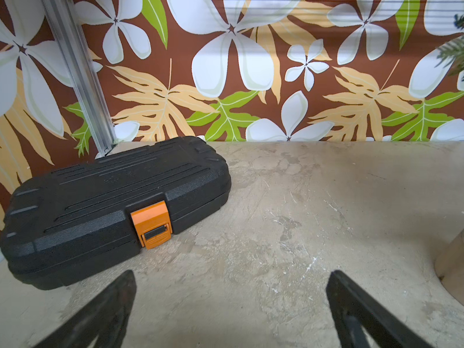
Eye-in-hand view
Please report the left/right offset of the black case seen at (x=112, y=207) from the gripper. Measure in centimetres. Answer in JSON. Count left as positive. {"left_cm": 12.4}
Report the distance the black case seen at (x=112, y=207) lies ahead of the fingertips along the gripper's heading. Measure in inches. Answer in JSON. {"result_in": 4.0}
